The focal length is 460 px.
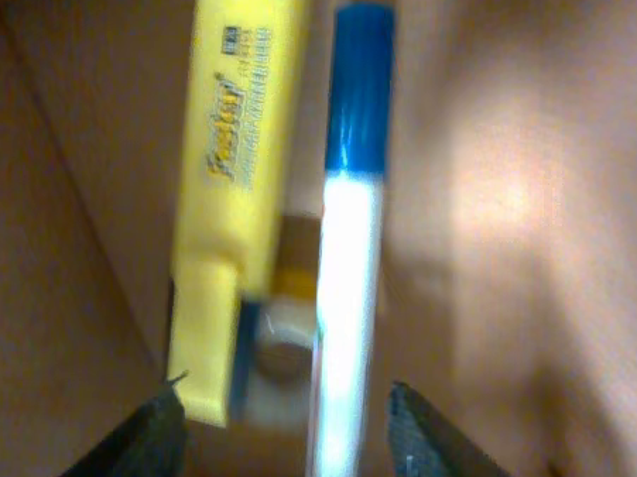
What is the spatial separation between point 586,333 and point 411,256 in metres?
0.062

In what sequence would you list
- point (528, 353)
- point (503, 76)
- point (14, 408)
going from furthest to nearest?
point (528, 353)
point (503, 76)
point (14, 408)

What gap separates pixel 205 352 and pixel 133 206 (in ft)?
0.168

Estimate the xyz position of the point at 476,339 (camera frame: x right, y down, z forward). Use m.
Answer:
(0.051, 0.033, 0.152)

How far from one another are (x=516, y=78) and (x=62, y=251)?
0.432 ft

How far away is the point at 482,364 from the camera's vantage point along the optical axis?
15.5 centimetres

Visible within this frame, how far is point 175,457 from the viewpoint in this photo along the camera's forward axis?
3.39 inches

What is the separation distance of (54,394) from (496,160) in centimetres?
13.2

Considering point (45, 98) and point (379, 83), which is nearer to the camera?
point (379, 83)

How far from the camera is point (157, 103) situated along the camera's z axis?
0.412ft

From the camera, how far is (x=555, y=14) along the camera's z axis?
116 mm

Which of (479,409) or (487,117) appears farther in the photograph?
(479,409)

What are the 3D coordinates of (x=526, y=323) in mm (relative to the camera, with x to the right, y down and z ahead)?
(66, 27, 149)

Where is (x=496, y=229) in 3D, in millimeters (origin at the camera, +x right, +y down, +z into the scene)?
(52, -3, 137)

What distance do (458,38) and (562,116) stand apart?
0.115 feet

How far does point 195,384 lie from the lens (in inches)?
4.72

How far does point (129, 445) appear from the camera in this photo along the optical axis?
2.57 inches

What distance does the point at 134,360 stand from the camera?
149 mm

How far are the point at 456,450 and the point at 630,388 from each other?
122 millimetres

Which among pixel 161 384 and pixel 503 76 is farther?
pixel 161 384

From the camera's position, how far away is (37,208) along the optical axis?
0.119m

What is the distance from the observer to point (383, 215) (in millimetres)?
136

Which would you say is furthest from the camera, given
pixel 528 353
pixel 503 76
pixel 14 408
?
pixel 528 353
